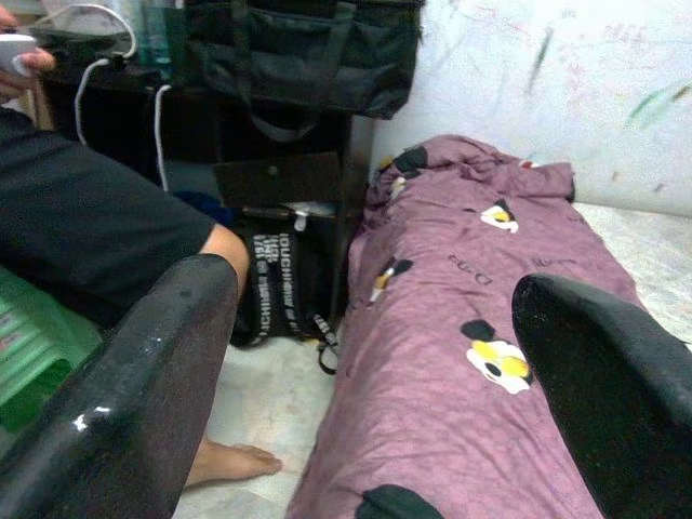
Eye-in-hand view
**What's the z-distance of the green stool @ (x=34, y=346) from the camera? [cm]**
Close to 61.3 centimeters.

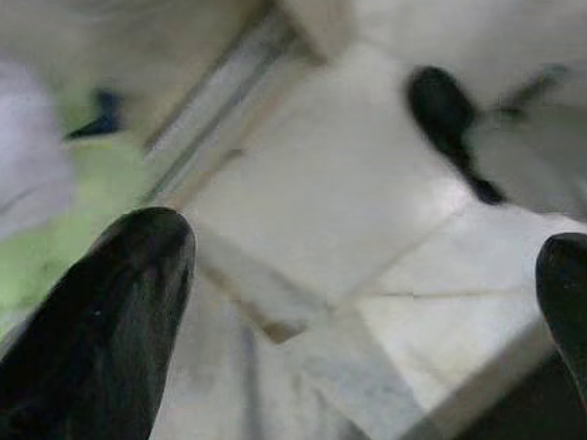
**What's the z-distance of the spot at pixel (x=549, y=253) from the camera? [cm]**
Close to 9.8 centimeters.

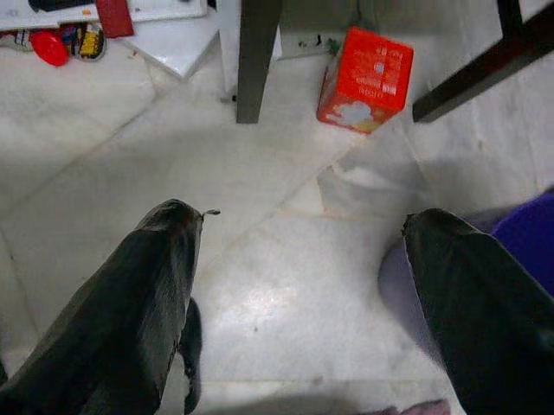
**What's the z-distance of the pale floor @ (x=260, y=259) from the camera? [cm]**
Close to 62.5 centimeters.

